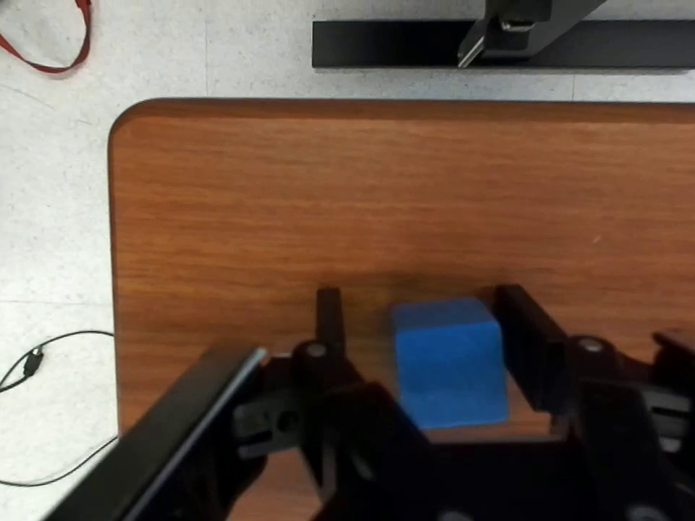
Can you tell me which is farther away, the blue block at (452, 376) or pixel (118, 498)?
My answer is the blue block at (452, 376).
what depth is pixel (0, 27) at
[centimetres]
Approximately 91.7 cm.
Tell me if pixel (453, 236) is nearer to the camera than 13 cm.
No.
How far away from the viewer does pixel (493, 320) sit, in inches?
6.2 in or so.
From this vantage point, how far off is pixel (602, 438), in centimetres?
Maybe 8.8 cm.
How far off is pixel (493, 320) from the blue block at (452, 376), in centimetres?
They're about 2.0 cm apart.
